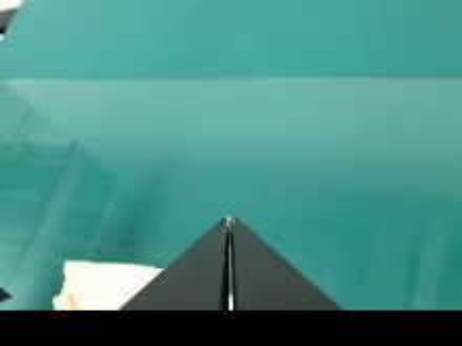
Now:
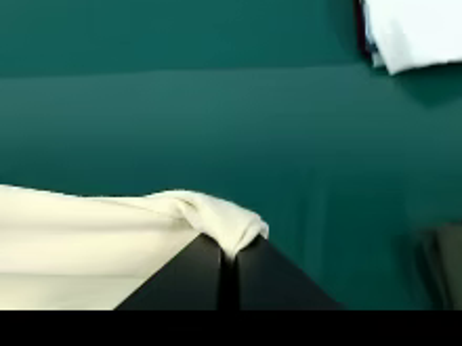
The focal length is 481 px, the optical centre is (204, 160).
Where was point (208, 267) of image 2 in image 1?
on the gripper
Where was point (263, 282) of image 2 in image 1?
on the gripper
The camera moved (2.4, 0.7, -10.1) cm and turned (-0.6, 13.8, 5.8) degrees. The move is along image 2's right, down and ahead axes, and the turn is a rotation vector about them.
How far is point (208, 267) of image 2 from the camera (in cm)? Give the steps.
Match in image 1: it moves with the camera, so can't triangulate
Estimated depth ≈ 12.6 cm
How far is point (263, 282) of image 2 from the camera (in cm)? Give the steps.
Match in image 1: it moves with the camera, so can't triangulate
Estimated depth ≈ 11.6 cm
